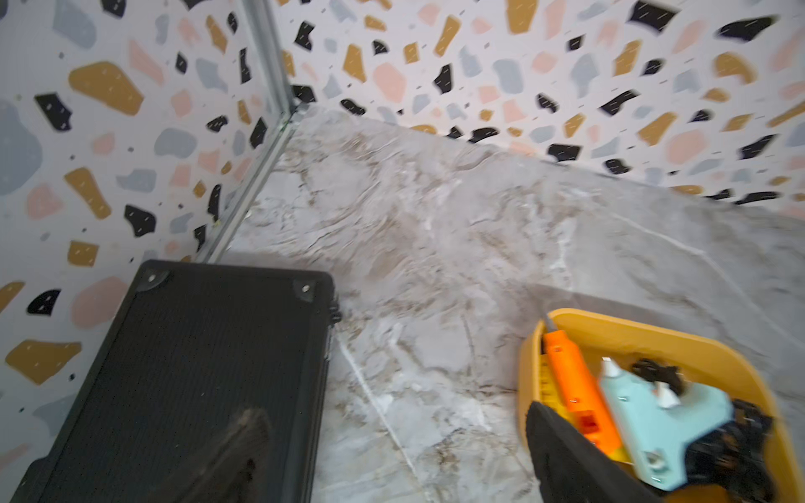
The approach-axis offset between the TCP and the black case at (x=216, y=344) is 0.14 m.
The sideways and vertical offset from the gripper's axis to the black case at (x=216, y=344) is 0.17 m left and 0.10 m down.
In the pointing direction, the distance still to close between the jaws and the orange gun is 0.12 m.
